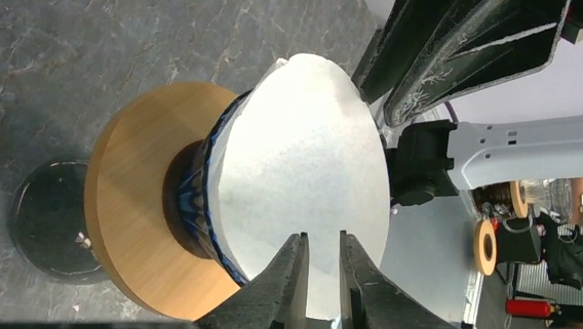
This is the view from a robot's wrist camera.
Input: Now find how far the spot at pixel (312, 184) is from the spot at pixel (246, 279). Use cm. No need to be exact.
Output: around 7 centimetres
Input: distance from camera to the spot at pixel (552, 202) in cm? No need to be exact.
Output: around 96 centimetres
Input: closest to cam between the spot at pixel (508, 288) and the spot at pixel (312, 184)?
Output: the spot at pixel (312, 184)
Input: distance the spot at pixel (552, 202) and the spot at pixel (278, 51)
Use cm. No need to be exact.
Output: around 79 centimetres
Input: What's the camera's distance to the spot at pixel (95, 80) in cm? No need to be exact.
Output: around 34 centimetres
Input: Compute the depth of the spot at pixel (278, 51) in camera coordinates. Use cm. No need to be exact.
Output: around 51 centimetres
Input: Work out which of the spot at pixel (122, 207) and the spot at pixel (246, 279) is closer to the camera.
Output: the spot at pixel (246, 279)
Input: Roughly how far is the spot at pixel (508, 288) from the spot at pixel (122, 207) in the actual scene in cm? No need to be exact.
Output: around 458 centimetres
